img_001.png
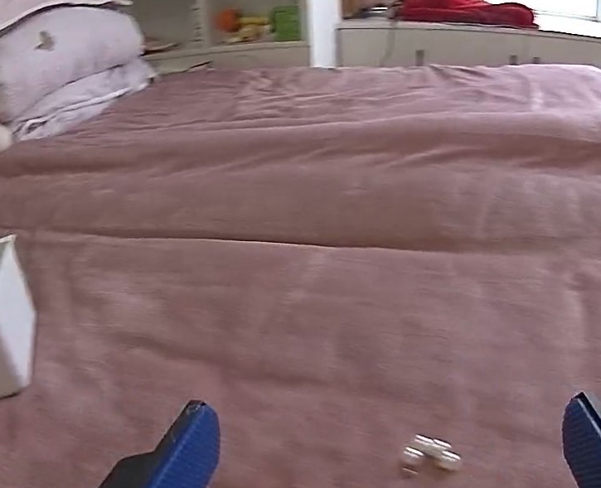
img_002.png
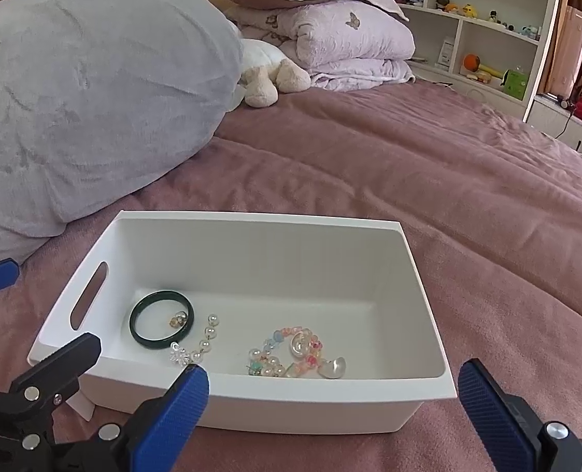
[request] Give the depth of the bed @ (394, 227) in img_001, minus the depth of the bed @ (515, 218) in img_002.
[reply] 15.9 cm.
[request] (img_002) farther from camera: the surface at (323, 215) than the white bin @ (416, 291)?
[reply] Yes.
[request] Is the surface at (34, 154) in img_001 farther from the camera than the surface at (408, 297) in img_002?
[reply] Yes.
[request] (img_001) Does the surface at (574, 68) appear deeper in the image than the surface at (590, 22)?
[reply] No.
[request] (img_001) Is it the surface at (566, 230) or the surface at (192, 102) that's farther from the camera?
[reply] The surface at (192, 102).
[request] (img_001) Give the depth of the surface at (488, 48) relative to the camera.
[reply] Around 165.7 cm.
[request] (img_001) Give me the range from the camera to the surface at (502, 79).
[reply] Around 108.1 cm.
